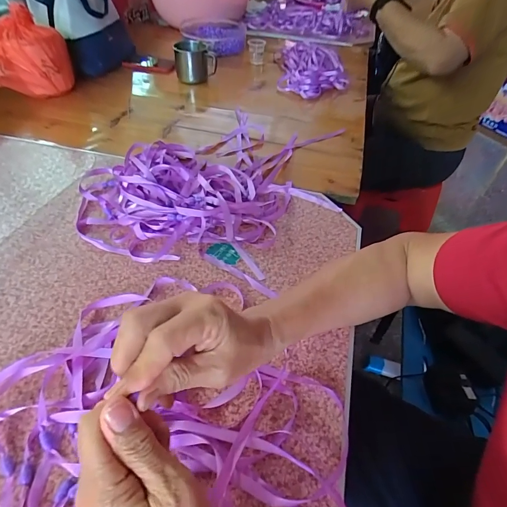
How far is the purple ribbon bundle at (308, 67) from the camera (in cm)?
93.2
